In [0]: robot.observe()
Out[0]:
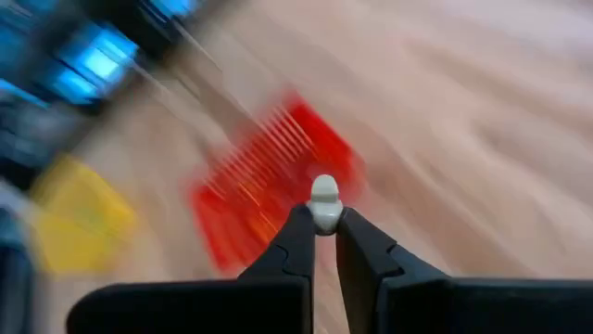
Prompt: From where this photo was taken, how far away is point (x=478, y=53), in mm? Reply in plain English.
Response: The depth is 294 millimetres.

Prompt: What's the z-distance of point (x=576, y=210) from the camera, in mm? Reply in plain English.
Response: Approximately 207 millimetres.

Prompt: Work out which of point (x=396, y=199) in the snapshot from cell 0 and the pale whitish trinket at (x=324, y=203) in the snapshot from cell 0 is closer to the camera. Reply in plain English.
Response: That would be the pale whitish trinket at (x=324, y=203) in the snapshot from cell 0.

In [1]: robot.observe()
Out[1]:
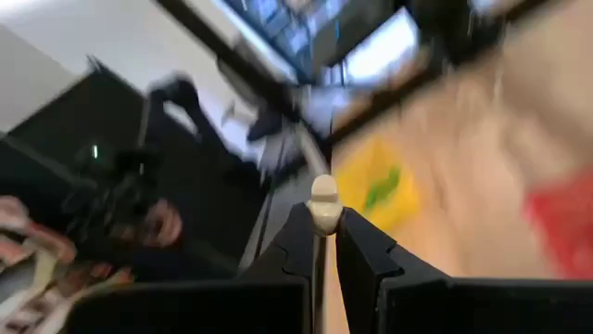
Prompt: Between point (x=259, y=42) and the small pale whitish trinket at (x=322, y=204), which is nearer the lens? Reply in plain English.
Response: Closer: the small pale whitish trinket at (x=322, y=204)

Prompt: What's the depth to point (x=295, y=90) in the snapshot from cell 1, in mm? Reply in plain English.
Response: 654 millimetres from the camera.

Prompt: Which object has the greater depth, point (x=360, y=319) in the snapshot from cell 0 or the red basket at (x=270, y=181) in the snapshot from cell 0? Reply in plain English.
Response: Looks like the red basket at (x=270, y=181) in the snapshot from cell 0.

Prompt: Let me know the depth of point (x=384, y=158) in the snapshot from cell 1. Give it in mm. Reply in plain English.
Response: It's 530 millimetres away.

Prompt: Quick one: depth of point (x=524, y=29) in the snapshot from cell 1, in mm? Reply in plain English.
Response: Around 507 millimetres.

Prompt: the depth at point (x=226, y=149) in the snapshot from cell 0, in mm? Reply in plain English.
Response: I'd say 395 millimetres.

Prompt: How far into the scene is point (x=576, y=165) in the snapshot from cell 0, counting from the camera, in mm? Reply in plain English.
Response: Around 218 millimetres.

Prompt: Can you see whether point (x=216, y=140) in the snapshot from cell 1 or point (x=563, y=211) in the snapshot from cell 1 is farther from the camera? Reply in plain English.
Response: My answer is point (x=216, y=140) in the snapshot from cell 1.

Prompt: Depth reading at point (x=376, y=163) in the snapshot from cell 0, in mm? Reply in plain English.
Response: It's 291 millimetres away.

